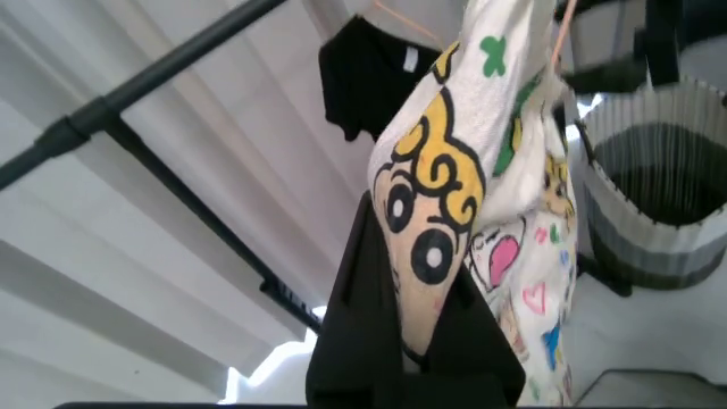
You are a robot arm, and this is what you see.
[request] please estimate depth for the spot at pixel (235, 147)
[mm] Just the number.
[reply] 1002
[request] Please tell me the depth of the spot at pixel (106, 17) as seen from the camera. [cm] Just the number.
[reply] 71.1
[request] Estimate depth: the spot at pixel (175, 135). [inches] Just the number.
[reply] 35.5
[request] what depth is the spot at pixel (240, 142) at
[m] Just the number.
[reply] 0.994
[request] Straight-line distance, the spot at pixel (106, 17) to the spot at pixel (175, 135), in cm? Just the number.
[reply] 27.5
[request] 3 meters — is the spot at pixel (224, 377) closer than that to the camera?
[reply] Yes.
